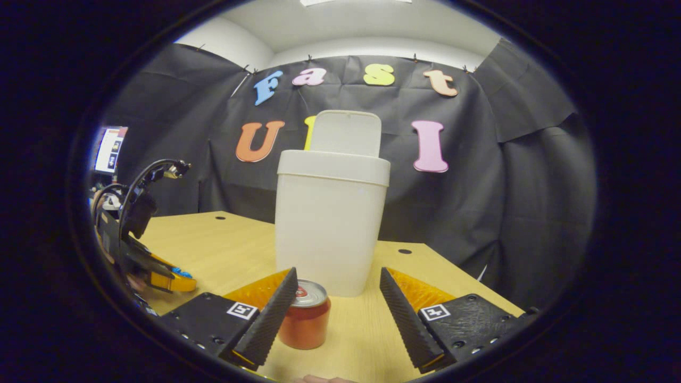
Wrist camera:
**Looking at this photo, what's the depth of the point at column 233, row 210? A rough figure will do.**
89 centimetres

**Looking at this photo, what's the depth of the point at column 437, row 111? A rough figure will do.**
70 centimetres

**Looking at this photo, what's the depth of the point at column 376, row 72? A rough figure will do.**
79 centimetres

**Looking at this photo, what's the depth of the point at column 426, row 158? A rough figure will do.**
70 centimetres

